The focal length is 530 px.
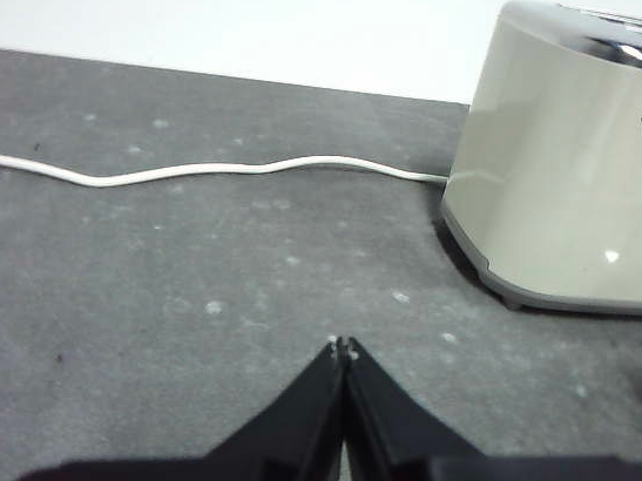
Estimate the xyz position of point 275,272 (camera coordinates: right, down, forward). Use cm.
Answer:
(-3.1, 2.2, 36.1)

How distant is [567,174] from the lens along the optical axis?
307 mm

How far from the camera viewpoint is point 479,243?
37.1 cm

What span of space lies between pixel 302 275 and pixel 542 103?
184 mm

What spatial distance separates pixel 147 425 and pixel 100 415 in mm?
22

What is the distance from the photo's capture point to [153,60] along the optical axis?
71.3cm

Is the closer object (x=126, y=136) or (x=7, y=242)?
(x=7, y=242)

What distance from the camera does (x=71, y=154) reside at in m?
0.459

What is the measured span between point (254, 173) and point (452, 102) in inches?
17.38

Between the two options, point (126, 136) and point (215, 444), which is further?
point (126, 136)

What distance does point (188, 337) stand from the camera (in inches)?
11.71

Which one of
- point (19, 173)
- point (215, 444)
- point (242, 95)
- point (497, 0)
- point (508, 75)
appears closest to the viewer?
point (215, 444)

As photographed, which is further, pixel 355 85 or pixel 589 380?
pixel 355 85

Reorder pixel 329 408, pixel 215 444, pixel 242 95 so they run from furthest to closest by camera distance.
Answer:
pixel 242 95 > pixel 215 444 > pixel 329 408

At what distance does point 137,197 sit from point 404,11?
1.637ft

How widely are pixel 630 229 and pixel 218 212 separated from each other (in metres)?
0.285

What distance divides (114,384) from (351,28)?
614 millimetres

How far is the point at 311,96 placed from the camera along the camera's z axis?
2.332 ft

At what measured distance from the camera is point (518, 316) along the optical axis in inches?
14.26

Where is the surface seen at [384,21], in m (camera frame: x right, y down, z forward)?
(0.088, -0.303, 0.741)

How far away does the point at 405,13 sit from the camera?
740 mm

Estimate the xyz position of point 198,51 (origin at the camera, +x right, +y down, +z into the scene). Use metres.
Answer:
(-0.161, -0.250, 0.717)

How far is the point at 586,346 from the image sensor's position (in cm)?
34.6
